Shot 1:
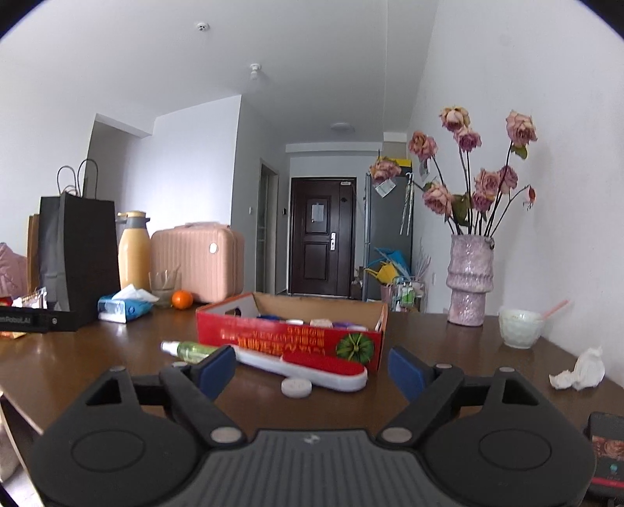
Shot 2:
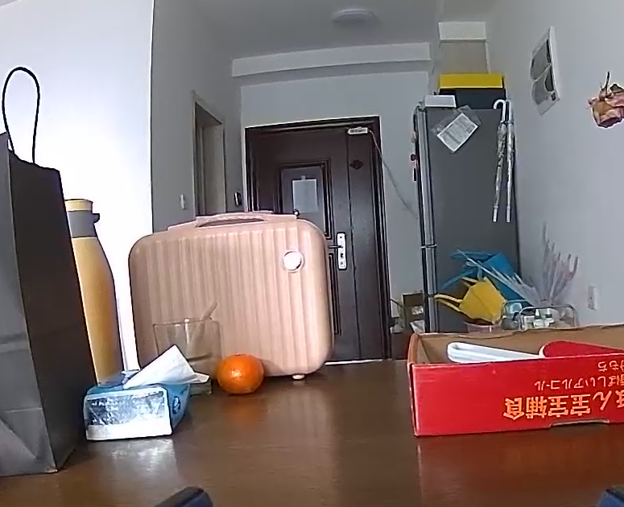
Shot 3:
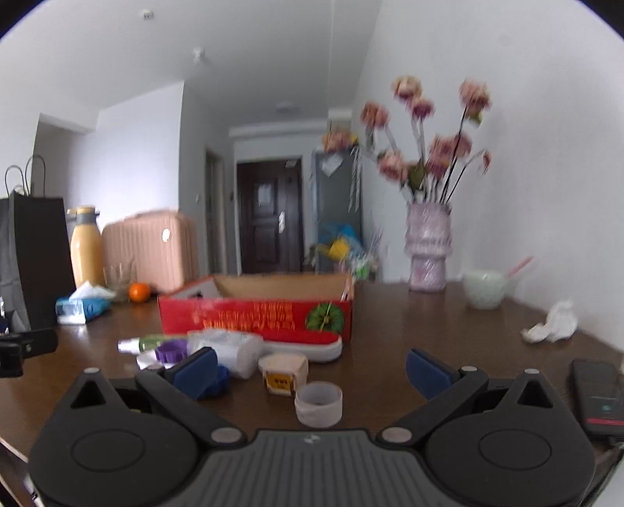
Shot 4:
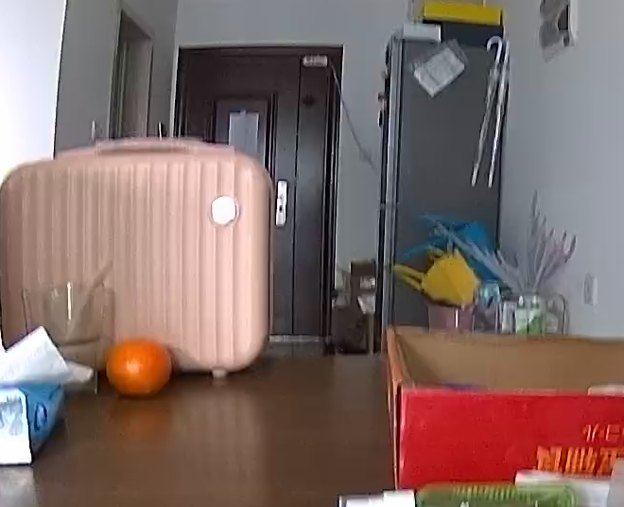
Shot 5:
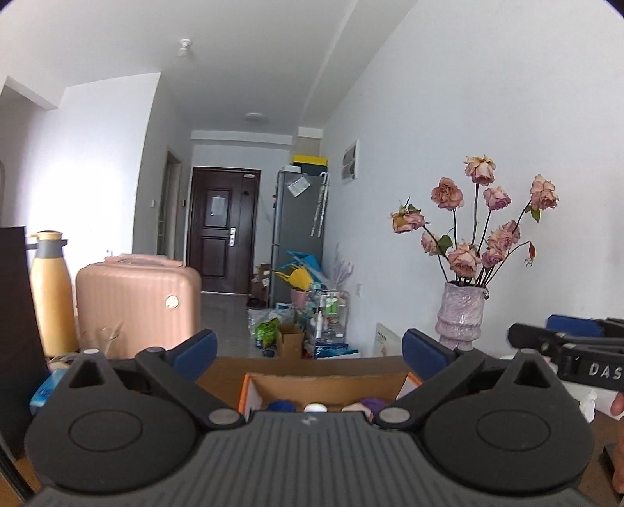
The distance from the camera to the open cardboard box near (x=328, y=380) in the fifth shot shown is 20.6 inches.
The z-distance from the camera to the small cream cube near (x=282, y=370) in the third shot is 11.5 inches.
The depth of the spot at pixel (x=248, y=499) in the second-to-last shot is 16.4 inches.
